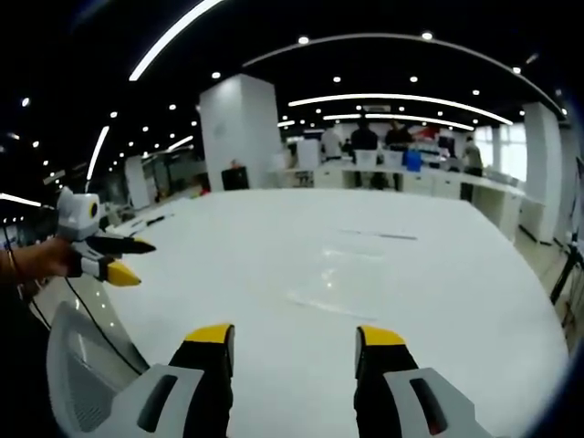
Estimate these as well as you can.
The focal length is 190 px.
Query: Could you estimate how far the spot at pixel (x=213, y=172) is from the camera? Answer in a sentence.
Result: The z-distance from the camera to the spot at pixel (x=213, y=172) is 114.1 in.
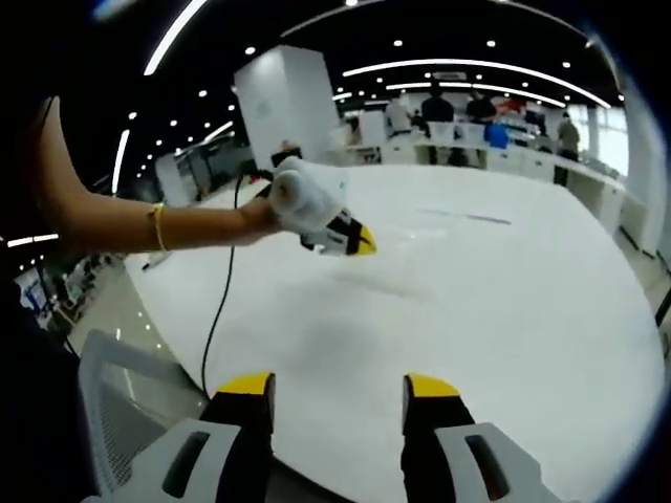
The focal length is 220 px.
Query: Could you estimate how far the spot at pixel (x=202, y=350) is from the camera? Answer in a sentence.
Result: The z-distance from the camera to the spot at pixel (x=202, y=350) is 11.4 in.
